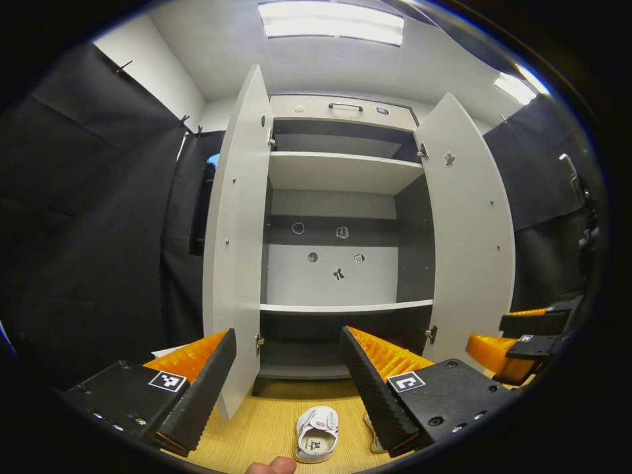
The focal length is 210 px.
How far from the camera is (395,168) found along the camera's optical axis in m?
0.543

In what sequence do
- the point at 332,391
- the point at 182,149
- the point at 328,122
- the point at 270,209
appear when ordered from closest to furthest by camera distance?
the point at 332,391, the point at 328,122, the point at 270,209, the point at 182,149

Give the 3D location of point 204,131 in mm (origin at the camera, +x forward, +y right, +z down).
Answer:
(936, -617, -689)

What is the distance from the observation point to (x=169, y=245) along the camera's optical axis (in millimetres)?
729

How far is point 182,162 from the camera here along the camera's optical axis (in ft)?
2.754

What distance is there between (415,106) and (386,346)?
224.4 cm

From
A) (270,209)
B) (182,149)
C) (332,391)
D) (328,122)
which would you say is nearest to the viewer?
(332,391)

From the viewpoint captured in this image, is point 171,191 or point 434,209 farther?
point 171,191

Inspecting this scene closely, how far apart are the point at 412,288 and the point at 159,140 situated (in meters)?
1.202

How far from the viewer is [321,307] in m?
0.425

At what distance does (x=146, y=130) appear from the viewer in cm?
55.1

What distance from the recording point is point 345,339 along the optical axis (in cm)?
13.1

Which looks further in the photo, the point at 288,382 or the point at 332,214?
the point at 332,214

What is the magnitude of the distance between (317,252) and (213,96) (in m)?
1.976

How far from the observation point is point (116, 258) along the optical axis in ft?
1.527

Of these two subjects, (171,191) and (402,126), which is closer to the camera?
(402,126)

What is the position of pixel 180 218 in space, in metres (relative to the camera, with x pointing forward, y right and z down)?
(0.773, -0.582, -0.092)

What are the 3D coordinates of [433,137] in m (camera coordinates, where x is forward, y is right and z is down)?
(0.432, 0.316, -0.294)

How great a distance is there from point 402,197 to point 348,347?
68.7 centimetres

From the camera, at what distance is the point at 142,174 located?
588mm

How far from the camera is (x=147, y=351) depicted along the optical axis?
1.662ft

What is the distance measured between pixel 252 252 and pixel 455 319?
0.454m

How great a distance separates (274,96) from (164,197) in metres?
0.654
